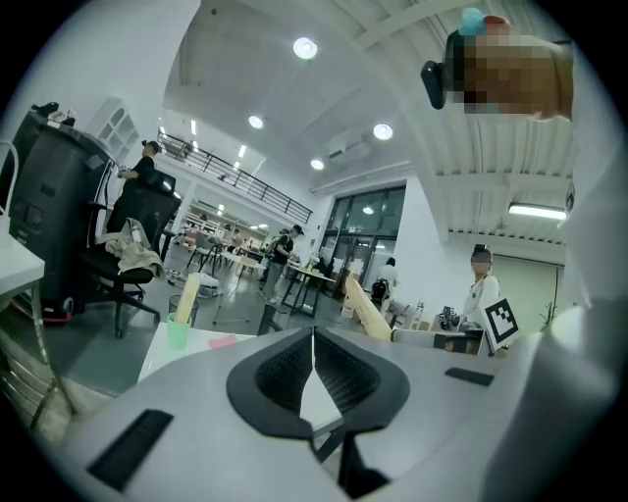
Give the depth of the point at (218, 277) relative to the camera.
approximately 2.74 meters
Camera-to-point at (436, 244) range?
approximately 3.05 meters
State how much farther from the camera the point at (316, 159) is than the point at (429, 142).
approximately 4.34 meters
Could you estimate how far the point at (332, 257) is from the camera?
approximately 5.96 meters
